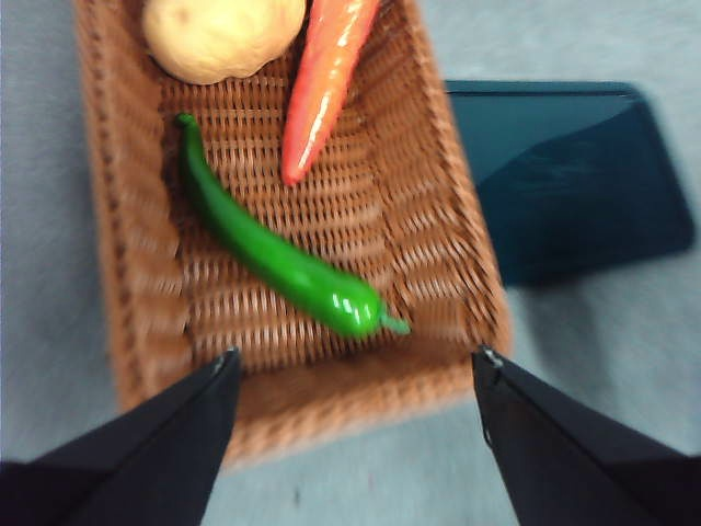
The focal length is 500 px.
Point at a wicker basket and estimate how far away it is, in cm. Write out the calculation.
Pixel: (449, 235)
Endpoints: (100, 237), (476, 198)
Apparent span = √((476 − 100)² + (237 − 198)²) = 378 px
Physical span ≈ 19.9 cm
Distance from the camera = focal length × physical span ÷ apparent span = 500 × 19.9 ÷ 378 = 26.3 cm
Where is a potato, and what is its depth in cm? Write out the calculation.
Pixel: (221, 36)
Endpoints: (147, 42), (291, 42)
Apparent span = 291 − 147 = 144 px
Physical span ≈ 8.1 cm
Distance from the camera = focal length × physical span ÷ apparent span = 500 × 8.1 ÷ 144 = 28.1 cm
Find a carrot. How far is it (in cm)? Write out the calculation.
Pixel: (325, 82)
Endpoints: (295, 78), (346, 97)
Apparent span = √((346 − 295)² + (97 − 78)²) = 54 px
Physical span ≈ 3.2 cm
Distance from the camera = focal length × physical span ÷ apparent span = 500 × 3.2 ÷ 54 = 29.6 cm
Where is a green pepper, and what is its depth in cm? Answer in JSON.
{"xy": [279, 264], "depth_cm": 26.3}
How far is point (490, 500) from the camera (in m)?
0.313
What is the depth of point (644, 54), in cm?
50.1
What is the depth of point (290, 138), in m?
0.296
